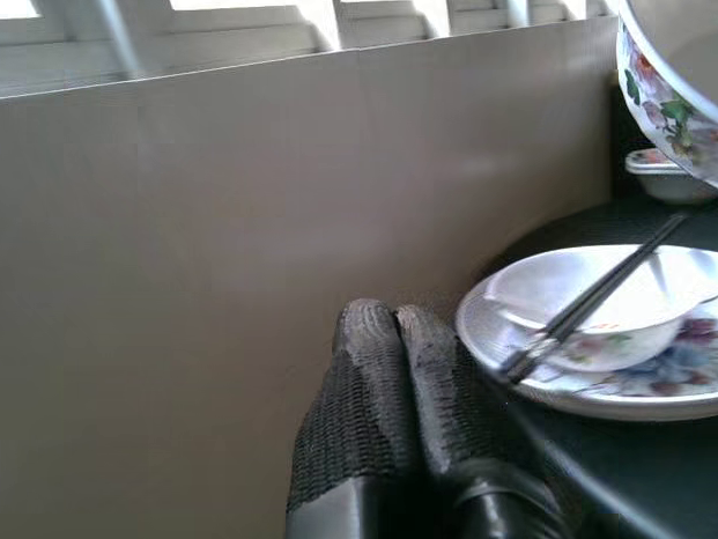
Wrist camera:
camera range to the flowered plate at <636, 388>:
268 mm
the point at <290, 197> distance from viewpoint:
346 mm
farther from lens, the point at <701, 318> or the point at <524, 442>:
the point at <701, 318>
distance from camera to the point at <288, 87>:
339 mm
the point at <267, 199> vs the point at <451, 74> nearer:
the point at <267, 199>
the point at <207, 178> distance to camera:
302 mm
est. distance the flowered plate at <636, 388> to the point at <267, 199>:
260 mm
